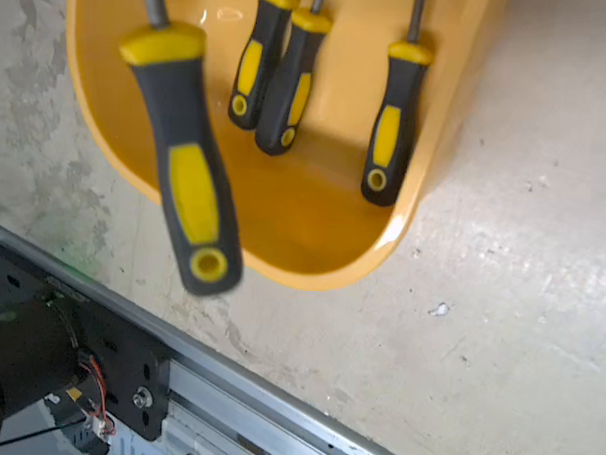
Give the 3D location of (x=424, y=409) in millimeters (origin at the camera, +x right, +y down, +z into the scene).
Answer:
(59, 81, 264)

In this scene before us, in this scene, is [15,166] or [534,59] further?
[15,166]

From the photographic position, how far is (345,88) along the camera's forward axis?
23.8cm

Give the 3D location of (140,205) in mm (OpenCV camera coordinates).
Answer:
(-98, -13, 348)

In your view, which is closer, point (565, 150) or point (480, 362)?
point (565, 150)

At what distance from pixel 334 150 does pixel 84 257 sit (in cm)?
23.2

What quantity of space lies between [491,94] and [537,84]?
1.7cm

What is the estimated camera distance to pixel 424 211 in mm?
236

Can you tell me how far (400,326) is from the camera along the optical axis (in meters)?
0.259

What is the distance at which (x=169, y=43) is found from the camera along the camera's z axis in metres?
0.116

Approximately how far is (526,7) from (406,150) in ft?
0.217

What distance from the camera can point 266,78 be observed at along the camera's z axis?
249 millimetres

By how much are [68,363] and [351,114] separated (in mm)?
273

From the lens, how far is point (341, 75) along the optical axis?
237 millimetres

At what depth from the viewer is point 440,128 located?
0.510ft

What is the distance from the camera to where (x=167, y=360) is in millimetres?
369

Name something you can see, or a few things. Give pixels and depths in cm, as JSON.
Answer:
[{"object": "file", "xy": [180, 130], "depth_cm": 12.2}]

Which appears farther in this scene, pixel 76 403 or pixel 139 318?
pixel 76 403
